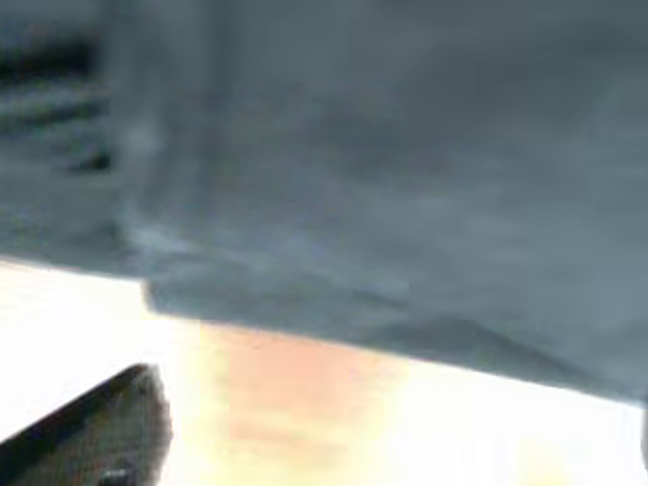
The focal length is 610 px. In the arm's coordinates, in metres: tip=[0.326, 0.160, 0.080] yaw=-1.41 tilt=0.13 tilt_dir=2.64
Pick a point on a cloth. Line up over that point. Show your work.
Cloth: at (415, 92)
Spot straight below the gripper: (430, 136)
Gap right in the image ≈ -0.005 m
Gap up in the image ≈ 0.013 m
Image right, in the arm's axes = (cos(yaw), sin(yaw)) = (cos(-1.41), sin(-1.41)) = (0.160, -0.987)
Image up, in the arm's axes = (-sin(yaw), cos(yaw)) = (0.987, 0.160)
Move = gap right × image right + gap up × image up = -0.005 × (0.160, -0.987) + 0.013 × (0.987, 0.160) = (0.012, 0.007) m
Target = tip + move = (0.326, 0.160) + (0.012, 0.007) = (0.338, 0.167) m
Distance to move = √(0.012² + 0.007²) = 0.014 m
Already lined up (within 0.02 m)? 0.014 < 0.02, so yes
